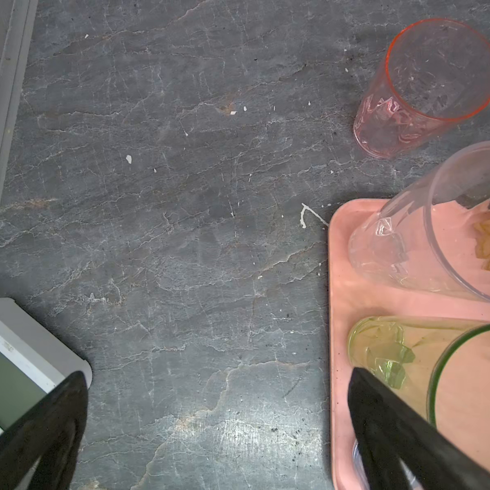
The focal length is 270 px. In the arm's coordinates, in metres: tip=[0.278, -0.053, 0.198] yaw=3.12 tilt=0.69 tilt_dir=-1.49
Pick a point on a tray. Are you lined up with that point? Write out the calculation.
Tray: at (359, 298)
Spot straight below the gripper: (230, 329)
Error right in the picture ≈ 0.126 m
Error up in the picture ≈ 0.028 m
Picture right, in the arm's axes = (cos(yaw), sin(yaw)) = (cos(3.12), sin(3.12)) = (-1.000, 0.022)
Picture up, in the arm's axes = (-sin(yaw), cos(yaw)) = (-0.022, -1.000)
Move = error right × picture right + error up × picture up = 0.126 × (-1.000, 0.022) + 0.028 × (-0.022, -1.000) = (-0.127, -0.025) m
Goal = tip + move = (0.278, -0.053) + (-0.127, -0.025) = (0.151, -0.078) m
Distance to move = √((-0.127)² + (-0.025)²) = 0.129 m
Lined up (within 0.02 m)? 0.129 ≥ 0.02, so no
